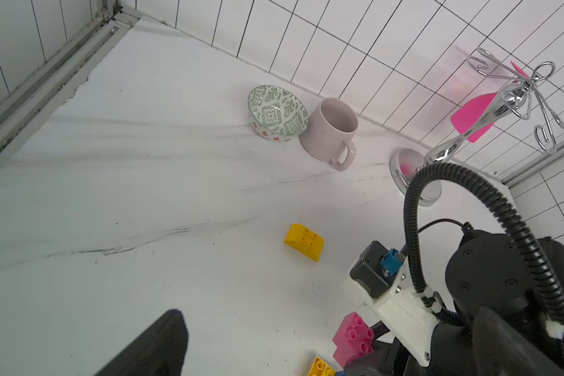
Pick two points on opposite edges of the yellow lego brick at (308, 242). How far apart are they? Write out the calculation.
Real size ≈ 6.0 cm
Opposite edges: (289, 231), (321, 250)
Apparent size = sqrt((321 - 289)^2 + (250 - 231)^2) = 37 px
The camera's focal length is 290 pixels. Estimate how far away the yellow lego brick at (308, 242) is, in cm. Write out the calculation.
Depth = focal length * real size / apparent size = 290 * 6.0 / 37 = 47.0 cm
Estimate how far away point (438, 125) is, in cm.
78.0
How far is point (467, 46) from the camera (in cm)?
62.5
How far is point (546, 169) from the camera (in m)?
0.857
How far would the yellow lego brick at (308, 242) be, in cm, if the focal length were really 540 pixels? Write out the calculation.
Depth = focal length * real size / apparent size = 540 * 6.0 / 37 = 87.6 cm
